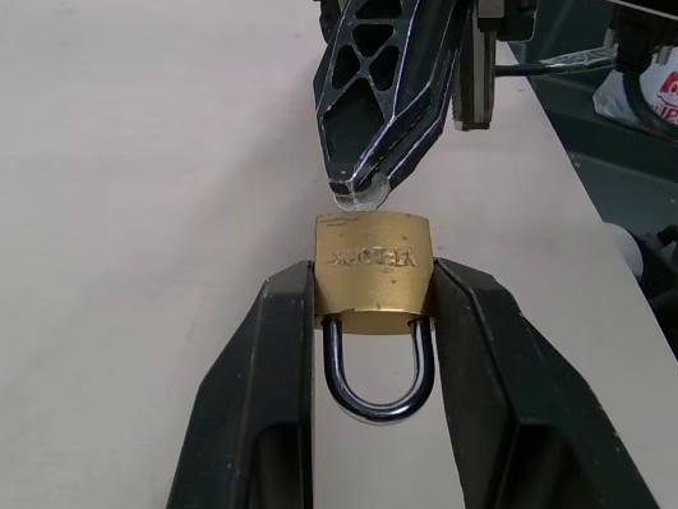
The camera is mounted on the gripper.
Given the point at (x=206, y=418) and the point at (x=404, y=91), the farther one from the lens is the point at (x=404, y=91).
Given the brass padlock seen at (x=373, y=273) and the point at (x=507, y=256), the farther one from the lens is the point at (x=507, y=256).
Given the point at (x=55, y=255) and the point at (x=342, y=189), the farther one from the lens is the point at (x=55, y=255).
